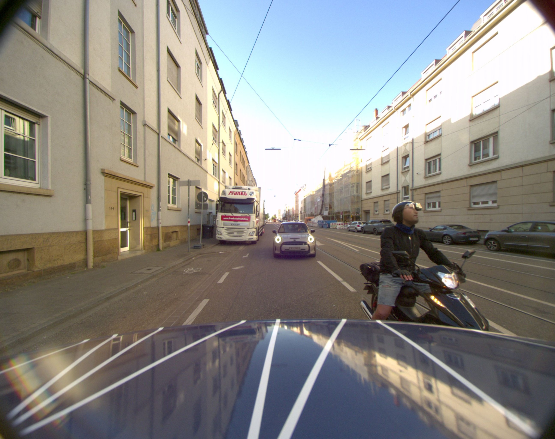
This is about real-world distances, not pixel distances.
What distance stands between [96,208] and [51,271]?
79.8 inches

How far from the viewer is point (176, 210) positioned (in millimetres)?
10873

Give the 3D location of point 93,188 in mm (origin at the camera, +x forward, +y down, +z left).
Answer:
(5840, -976, 5546)

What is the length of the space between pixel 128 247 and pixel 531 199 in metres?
20.7

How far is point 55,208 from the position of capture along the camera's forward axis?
4.79m

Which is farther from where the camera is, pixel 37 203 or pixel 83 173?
pixel 83 173

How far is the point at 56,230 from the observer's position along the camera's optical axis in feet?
15.8

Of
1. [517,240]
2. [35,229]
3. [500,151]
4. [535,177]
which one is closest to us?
[35,229]

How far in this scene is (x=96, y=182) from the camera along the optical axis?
19.4 feet

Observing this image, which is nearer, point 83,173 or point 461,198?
point 83,173

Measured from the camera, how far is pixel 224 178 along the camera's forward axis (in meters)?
23.4

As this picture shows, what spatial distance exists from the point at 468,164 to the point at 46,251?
22.5m

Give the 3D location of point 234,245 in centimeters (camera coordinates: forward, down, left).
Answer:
(1285, 155, 289)

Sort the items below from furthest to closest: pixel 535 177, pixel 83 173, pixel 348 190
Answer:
pixel 348 190, pixel 535 177, pixel 83 173

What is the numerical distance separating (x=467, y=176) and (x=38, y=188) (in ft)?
72.6

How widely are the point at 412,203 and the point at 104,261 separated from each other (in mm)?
24147

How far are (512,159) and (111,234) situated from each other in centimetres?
2091

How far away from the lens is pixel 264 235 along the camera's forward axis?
21807 mm

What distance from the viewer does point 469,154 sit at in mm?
14431

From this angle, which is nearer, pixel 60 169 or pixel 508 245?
pixel 60 169

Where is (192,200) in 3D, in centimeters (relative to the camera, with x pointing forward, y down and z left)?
(1318, -146, 583)

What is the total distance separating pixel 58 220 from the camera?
16.0ft

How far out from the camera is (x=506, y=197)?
12.2m
